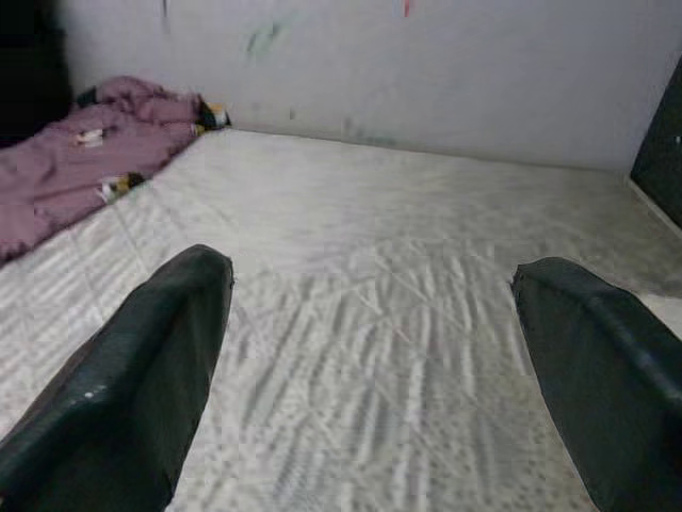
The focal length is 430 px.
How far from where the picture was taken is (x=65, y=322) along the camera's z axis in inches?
26.20

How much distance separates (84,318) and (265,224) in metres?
0.39

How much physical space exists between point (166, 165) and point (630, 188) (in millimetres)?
1263

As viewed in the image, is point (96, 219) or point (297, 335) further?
point (96, 219)

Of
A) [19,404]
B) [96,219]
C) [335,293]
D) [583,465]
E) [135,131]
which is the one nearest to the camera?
[583,465]

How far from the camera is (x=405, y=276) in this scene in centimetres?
80.2

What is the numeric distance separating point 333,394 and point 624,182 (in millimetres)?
1088

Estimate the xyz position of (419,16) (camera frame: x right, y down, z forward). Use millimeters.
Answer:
(210, -640, 1179)

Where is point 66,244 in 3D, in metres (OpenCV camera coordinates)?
(-0.540, -0.012, 0.842)

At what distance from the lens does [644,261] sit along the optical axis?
88.7 cm

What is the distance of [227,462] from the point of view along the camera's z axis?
19.30 inches

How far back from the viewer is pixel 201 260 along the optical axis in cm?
8.8

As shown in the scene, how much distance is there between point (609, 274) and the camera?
844 millimetres

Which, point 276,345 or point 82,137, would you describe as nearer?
point 276,345

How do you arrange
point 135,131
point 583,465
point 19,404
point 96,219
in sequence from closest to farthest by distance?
point 583,465 < point 19,404 < point 96,219 < point 135,131

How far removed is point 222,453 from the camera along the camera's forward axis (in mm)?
498

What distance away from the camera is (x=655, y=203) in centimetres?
109.6

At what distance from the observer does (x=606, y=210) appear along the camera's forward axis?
1.06 metres

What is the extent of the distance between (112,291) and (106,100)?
94.5cm

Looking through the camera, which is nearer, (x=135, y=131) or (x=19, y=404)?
(x=19, y=404)

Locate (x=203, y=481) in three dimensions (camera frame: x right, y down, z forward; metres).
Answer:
(-0.152, 0.252, 0.471)

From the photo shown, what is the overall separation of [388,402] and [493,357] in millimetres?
187

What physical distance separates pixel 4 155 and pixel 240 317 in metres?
0.89
